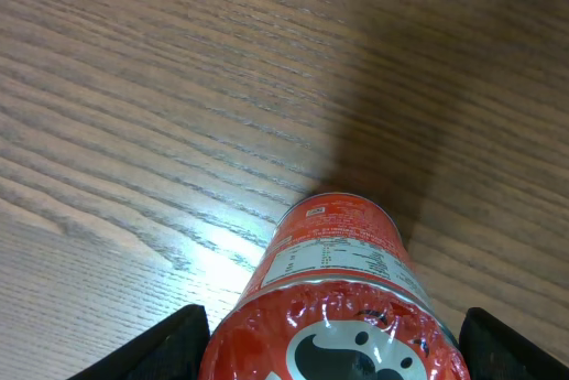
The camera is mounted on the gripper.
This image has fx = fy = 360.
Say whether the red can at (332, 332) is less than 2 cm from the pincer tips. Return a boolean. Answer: true
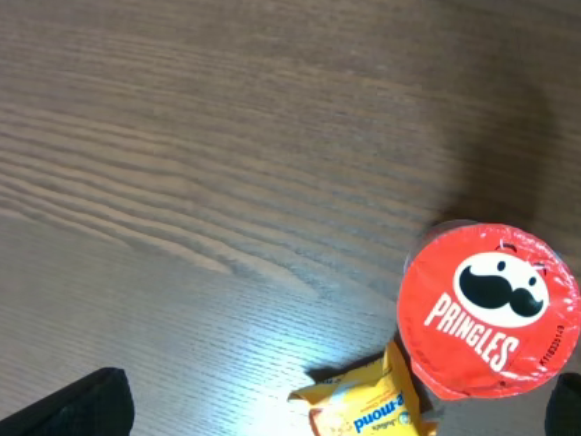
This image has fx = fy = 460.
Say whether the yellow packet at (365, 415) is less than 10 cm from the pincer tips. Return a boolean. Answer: false
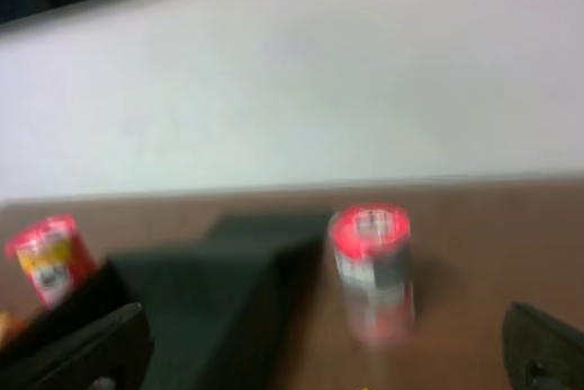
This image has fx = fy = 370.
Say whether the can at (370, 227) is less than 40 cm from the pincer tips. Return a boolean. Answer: true
